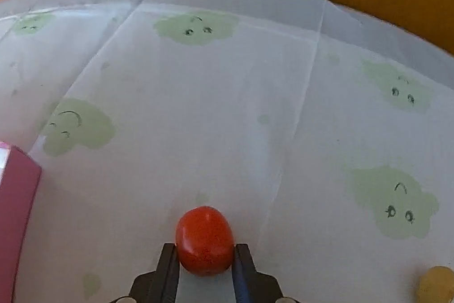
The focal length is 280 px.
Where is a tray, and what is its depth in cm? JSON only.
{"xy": [5, 224], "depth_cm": 12.4}
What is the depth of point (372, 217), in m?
0.131
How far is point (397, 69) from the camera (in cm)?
16.9
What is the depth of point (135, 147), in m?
0.157
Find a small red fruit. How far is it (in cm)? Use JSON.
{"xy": [205, 231], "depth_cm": 11.6}
